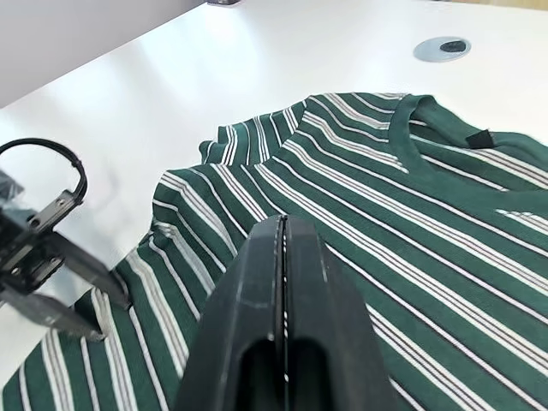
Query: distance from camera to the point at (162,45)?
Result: 58.7 cm
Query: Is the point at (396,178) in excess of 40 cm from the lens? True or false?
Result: false
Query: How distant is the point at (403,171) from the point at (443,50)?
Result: 19.3 cm
